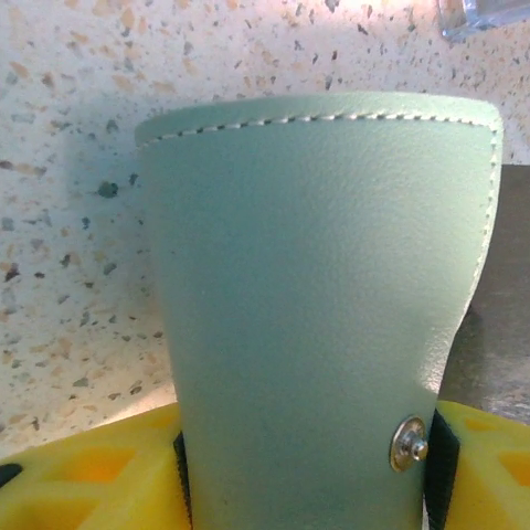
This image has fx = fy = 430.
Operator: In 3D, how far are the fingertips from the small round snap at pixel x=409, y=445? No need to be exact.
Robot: It measures 3 centimetres.
